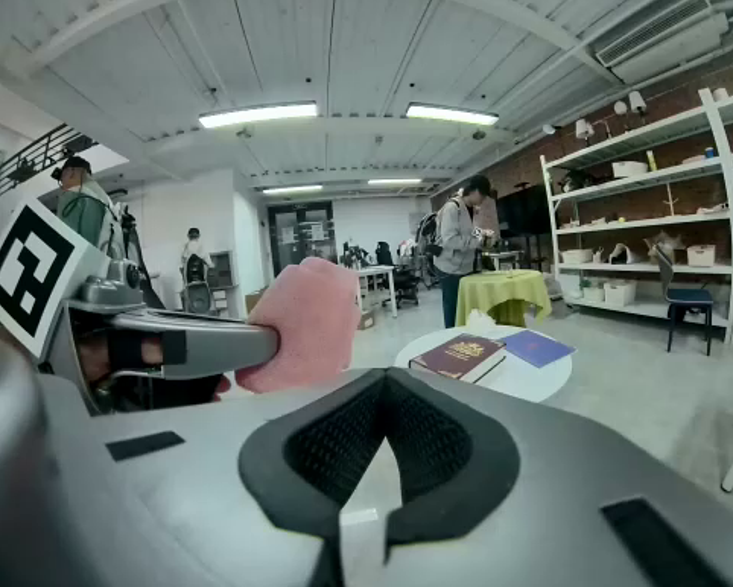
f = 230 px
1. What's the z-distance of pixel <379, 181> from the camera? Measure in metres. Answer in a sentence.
The z-distance from the camera to pixel <379, 181> is 4.76 m.
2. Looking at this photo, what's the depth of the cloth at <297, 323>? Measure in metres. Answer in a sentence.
The estimated depth of the cloth at <297, 323> from the camera is 0.18 m.
